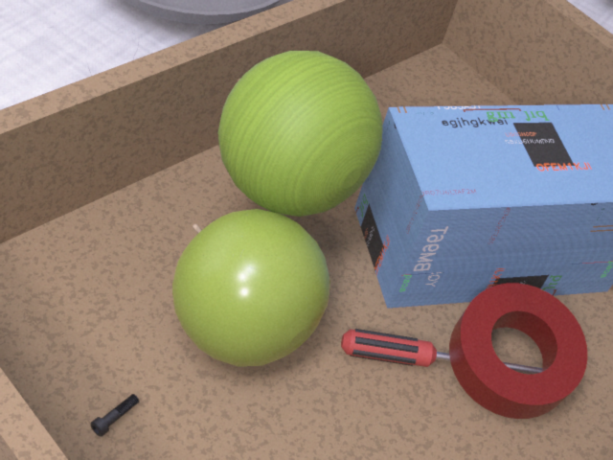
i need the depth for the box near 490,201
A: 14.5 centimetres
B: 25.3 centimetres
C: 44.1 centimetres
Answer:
C: 44.1 centimetres
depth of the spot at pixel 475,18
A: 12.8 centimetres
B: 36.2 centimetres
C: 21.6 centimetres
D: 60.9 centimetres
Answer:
D: 60.9 centimetres
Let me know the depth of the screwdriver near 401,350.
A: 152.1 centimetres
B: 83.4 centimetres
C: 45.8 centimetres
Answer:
C: 45.8 centimetres
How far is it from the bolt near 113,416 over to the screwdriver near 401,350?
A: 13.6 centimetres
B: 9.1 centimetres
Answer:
A: 13.6 centimetres
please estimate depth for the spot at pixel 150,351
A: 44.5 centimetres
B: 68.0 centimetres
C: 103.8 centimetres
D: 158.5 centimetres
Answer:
A: 44.5 centimetres
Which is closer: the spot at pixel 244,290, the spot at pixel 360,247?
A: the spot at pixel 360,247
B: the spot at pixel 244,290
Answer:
B: the spot at pixel 244,290
